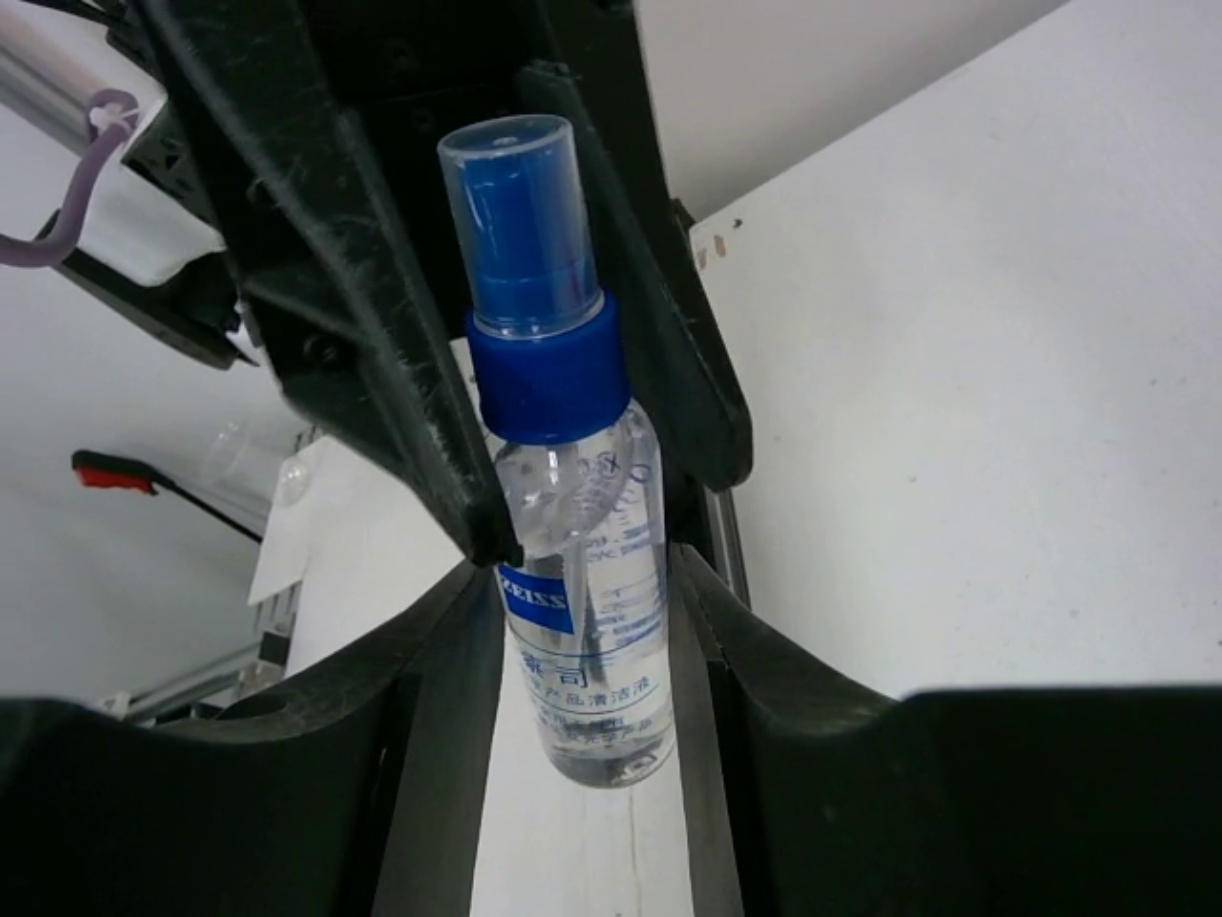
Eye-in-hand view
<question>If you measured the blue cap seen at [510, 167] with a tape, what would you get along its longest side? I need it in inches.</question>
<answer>About 1.1 inches.</answer>
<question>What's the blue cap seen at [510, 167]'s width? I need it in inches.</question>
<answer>About 0.6 inches.</answer>
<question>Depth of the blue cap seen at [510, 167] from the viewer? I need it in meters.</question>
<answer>About 0.090 meters.</answer>
